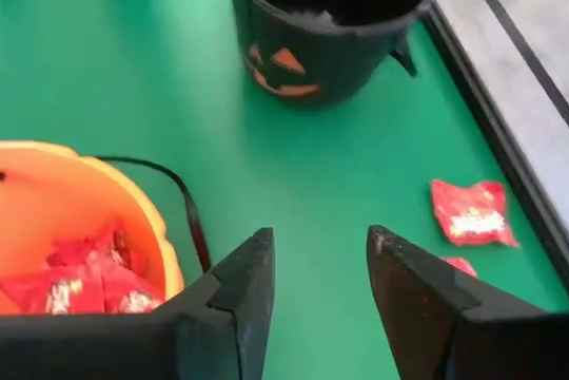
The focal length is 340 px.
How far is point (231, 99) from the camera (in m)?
0.373
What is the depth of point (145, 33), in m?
0.394
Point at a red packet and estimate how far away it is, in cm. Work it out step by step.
Pixel: (470, 207)
Opposite edges: (474, 244), (475, 185)
Span in the image = √((475 − 474)² + (244 − 185)²) = 59 px
Actual span ≈ 6.2 cm
Distance = focal length × actual span / span in the image = 340 × 6.2 / 59 = 35.7 cm
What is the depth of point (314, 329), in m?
0.301
